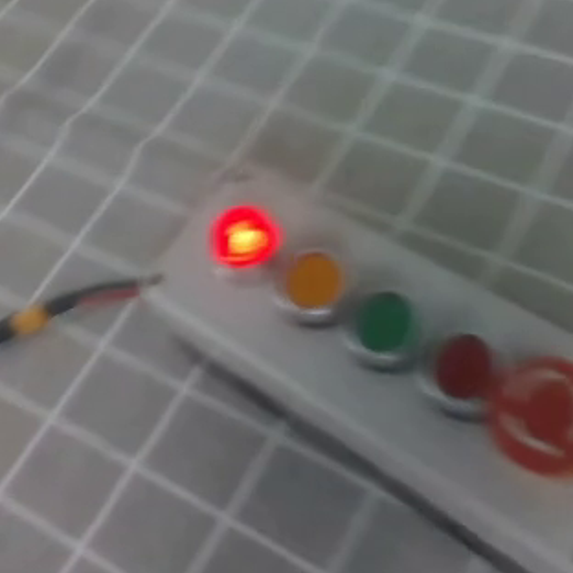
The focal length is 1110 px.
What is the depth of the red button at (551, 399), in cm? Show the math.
Physical size ≈ 3.9 cm
Edges: (551, 359), (551, 474)
Apparent size = 474 - 359 = 115 px
Depth = focal length · physical size / apparent size = 1110 · 3.9 / 115 = 37.6 cm
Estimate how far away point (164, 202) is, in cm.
56.1
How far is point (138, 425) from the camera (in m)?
0.490
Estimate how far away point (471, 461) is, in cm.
37.6
